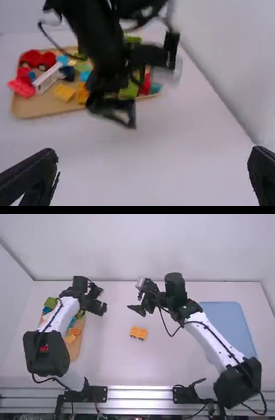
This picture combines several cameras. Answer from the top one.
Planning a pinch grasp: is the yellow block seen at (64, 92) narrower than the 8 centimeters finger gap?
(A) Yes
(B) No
(A) Yes
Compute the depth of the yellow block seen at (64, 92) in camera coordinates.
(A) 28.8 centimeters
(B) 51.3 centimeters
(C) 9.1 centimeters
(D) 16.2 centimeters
(B) 51.3 centimeters
